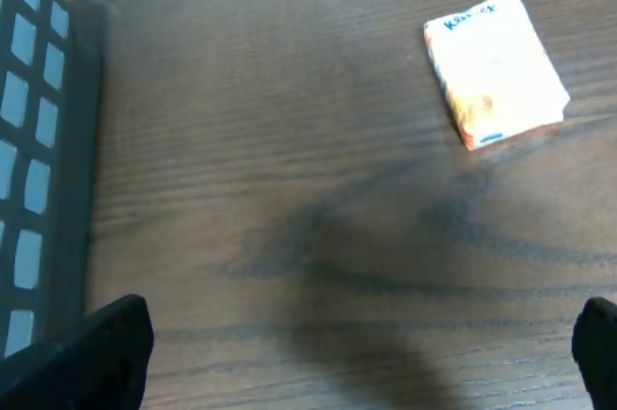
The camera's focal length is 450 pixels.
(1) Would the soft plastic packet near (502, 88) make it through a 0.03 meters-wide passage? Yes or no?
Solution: No.
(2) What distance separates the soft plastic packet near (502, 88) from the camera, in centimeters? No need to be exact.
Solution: 22
